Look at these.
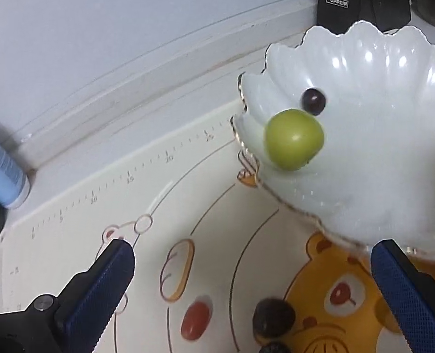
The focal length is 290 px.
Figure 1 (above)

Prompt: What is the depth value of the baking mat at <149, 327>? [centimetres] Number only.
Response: 20.5

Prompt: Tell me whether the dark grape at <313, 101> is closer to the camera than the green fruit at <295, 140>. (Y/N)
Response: N.

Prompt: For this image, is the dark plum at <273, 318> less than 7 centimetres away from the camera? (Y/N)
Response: N.

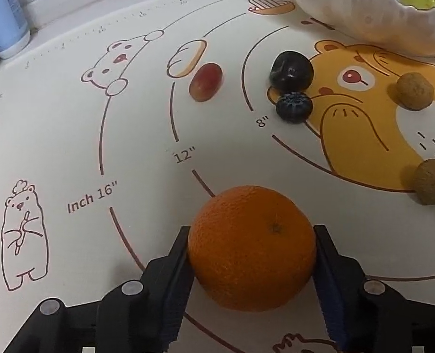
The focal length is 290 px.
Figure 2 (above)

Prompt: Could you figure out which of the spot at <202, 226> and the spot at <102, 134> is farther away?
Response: spot at <102, 134>

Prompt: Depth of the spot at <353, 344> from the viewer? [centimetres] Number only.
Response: 5.9

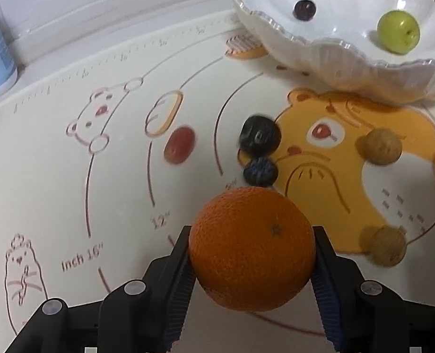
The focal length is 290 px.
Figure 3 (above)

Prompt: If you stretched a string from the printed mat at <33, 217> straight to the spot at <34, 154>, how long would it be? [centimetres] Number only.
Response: 7.1

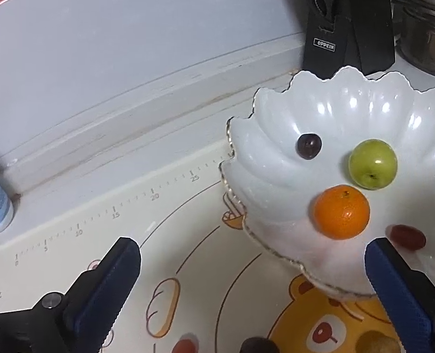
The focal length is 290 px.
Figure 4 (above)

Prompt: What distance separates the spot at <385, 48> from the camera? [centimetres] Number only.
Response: 39.4

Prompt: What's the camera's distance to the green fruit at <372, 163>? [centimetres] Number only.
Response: 23.7

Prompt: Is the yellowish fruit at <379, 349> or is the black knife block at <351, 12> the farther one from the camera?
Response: black knife block

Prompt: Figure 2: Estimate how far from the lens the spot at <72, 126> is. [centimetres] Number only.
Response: 19.1

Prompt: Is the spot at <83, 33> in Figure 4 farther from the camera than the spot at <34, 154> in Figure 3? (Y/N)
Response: Y.

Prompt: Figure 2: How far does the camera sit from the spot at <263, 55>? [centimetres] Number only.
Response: 21.1

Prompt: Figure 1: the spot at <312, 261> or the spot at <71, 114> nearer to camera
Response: spot at <312, 261>

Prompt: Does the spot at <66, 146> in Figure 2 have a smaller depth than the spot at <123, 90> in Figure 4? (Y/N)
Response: Y.

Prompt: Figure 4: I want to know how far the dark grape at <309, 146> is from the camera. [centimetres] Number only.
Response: 29.2

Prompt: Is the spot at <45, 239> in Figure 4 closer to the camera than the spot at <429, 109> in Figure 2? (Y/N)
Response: N.

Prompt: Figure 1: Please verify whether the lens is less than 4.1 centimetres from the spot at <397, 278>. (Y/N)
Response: N.

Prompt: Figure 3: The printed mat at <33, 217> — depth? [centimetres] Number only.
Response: 19.1

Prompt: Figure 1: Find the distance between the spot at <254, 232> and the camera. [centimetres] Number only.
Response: 23.5

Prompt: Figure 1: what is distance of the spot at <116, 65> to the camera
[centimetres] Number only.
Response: 35.8

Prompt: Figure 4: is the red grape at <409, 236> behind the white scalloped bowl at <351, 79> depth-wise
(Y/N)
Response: N.

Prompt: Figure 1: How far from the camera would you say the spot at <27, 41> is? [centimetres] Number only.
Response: 27.8

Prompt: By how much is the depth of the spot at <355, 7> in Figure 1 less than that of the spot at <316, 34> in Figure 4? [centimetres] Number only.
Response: 6.9

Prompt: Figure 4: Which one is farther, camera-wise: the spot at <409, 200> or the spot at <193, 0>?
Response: spot at <193, 0>

